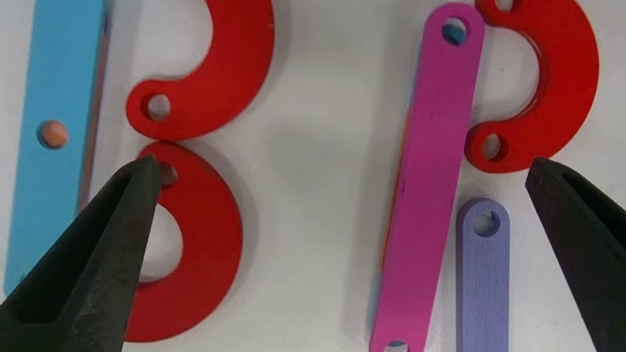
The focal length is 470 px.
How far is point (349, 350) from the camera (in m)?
0.179
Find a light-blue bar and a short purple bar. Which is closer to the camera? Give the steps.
Light-blue bar: pixel (58, 117), depth ≈ 14.9 cm
Short purple bar: pixel (483, 306), depth ≈ 17.4 cm
Comparison: 14.9 < 17.4
Closer to the camera: light-blue bar
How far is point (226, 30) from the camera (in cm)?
15.3
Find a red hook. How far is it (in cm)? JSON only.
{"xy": [551, 71], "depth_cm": 16.2}
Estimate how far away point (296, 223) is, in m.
0.171
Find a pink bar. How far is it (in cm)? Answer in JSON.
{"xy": [431, 182], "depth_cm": 16.0}
